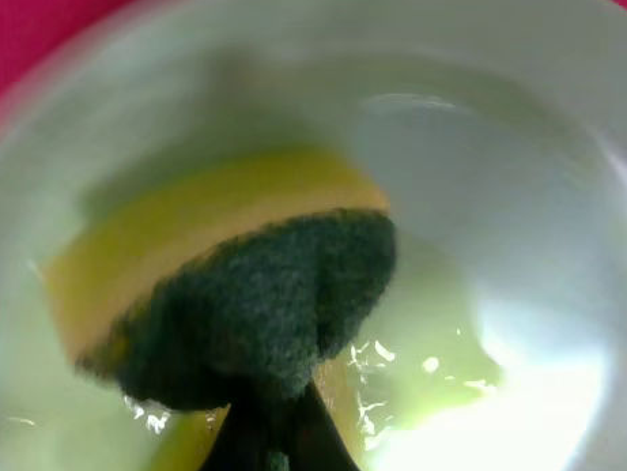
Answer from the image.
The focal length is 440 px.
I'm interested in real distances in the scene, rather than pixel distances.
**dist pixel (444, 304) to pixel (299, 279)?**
3.9 centimeters

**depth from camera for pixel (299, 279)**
9.2 centimeters

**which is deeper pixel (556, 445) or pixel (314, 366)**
Pixel (556, 445)

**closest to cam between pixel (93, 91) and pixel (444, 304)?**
Pixel (93, 91)

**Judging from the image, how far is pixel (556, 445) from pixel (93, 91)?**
14.4 centimeters

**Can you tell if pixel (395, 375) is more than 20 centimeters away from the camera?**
No

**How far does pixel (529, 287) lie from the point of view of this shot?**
11.4 centimeters

